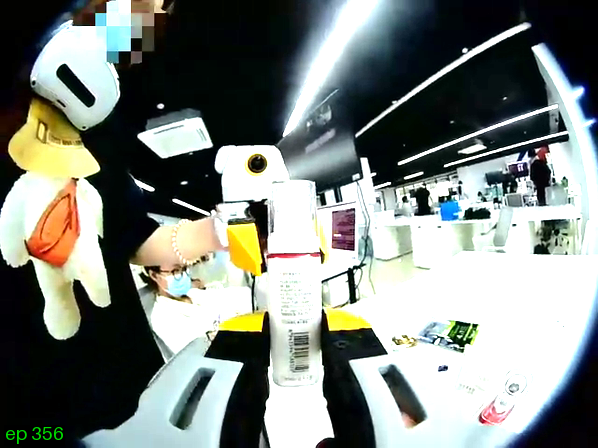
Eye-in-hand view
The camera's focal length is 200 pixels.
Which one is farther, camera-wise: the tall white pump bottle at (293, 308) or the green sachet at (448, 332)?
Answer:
The green sachet
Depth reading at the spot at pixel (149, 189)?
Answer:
Approx. 403.4cm
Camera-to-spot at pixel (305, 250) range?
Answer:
Approx. 10.0cm
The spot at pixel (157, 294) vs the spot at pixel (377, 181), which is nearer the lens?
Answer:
The spot at pixel (157, 294)
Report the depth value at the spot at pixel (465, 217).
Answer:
Approx. 189.9cm
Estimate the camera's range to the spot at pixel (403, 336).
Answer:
Approx. 38.6cm
